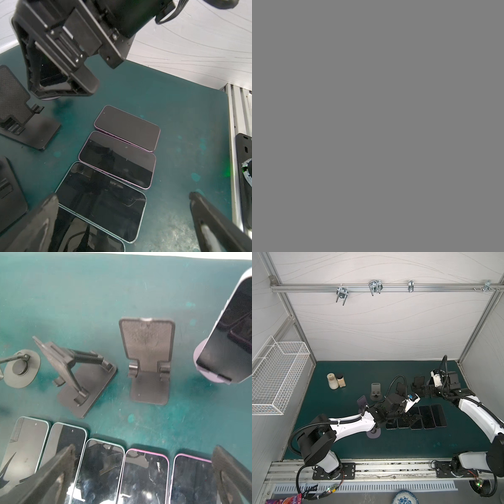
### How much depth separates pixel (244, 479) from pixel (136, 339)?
12.1 centimetres

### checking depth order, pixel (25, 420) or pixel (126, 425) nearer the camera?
Pixel (126, 425)

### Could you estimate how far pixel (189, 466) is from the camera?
21.1 centimetres

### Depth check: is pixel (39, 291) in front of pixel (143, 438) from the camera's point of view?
Nope

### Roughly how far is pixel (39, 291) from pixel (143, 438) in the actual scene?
43.7 centimetres

